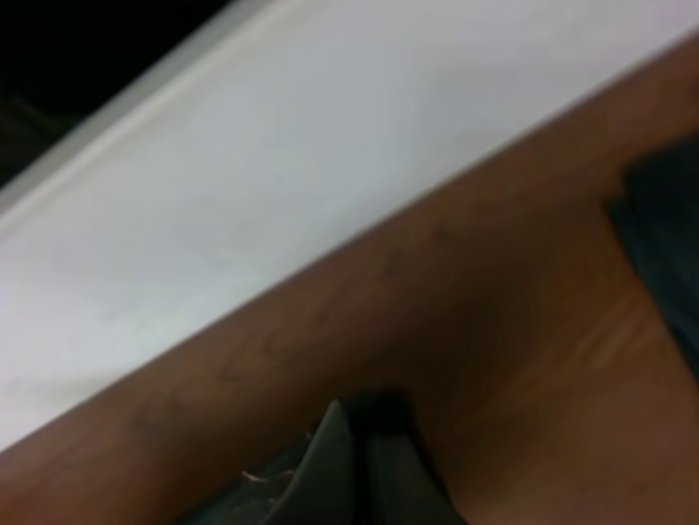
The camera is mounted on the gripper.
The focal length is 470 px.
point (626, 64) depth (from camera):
25.7 in.
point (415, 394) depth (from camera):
24.3 in.
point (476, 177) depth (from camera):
28.3 in.
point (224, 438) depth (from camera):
29.1 in.
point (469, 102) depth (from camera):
24.9 in.
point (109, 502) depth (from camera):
31.3 in.
